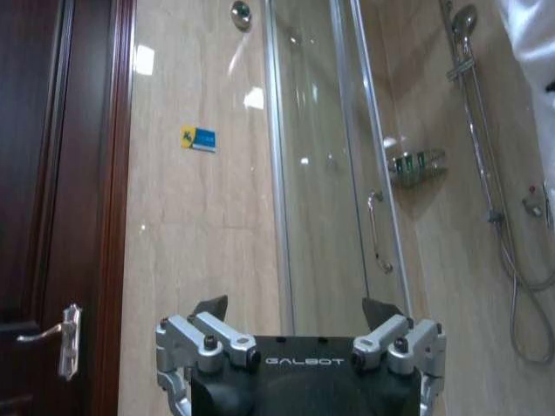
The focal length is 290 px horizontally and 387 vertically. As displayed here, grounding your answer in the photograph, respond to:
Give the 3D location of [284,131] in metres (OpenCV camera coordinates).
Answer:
(0.030, -0.232, 1.144)

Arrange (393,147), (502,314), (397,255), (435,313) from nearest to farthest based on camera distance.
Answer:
(397,255)
(502,314)
(435,313)
(393,147)

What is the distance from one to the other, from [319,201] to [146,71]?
26.63 inches

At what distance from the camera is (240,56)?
3.823 ft

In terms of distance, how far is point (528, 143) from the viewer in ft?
3.618

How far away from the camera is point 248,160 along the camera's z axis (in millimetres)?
1093

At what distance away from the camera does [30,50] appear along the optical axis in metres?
0.908

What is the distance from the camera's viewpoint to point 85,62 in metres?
0.977

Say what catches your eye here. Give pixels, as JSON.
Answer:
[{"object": "glass shower door", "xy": [329, 155]}]

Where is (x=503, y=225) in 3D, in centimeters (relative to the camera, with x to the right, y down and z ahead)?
(92.7, 5.4, 114.4)

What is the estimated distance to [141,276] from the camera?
834mm

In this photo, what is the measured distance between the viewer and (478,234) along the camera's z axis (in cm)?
123.2

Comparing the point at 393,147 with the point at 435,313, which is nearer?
the point at 435,313

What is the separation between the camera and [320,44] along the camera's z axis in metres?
1.015

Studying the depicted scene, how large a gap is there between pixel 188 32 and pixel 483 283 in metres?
1.429

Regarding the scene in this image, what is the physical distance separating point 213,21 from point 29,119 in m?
0.666

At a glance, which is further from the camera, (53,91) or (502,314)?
(502,314)

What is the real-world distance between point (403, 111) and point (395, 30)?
0.388 metres
